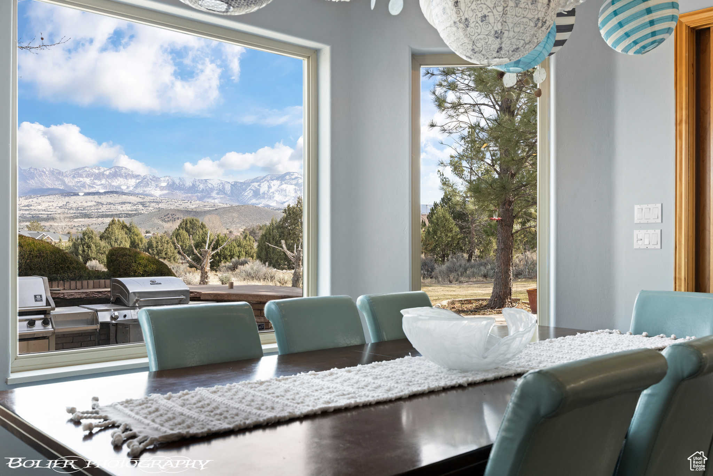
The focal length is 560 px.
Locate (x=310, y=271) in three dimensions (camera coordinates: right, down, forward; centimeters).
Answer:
(-30, 22, 361)

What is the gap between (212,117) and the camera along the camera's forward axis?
335 centimetres

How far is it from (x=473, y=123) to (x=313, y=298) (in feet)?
6.51

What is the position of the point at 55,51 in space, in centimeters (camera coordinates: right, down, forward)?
(-151, -93, 279)

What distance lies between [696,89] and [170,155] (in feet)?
9.69

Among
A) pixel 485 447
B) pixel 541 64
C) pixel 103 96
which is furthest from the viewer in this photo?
pixel 541 64

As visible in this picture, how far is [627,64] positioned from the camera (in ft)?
10.7

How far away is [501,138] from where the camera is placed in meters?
3.62

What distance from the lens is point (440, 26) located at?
4.99 ft

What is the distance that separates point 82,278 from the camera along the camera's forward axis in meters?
2.83

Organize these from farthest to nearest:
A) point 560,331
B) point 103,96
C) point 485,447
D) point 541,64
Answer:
point 541,64, point 103,96, point 560,331, point 485,447

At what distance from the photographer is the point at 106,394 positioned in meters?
1.32

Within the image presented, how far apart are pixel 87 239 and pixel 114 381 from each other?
1655 millimetres

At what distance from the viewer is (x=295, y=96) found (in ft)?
12.0

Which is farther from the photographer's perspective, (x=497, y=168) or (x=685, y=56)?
(x=497, y=168)

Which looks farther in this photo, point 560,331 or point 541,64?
point 541,64

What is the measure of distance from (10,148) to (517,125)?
2.84 m

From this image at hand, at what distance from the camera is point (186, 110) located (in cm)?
325

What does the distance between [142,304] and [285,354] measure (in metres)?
1.45

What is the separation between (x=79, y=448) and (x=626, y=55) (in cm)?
345

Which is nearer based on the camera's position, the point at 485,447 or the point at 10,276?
the point at 485,447

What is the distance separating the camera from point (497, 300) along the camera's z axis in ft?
12.0

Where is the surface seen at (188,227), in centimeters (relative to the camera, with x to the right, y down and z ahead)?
(-98, -6, 325)
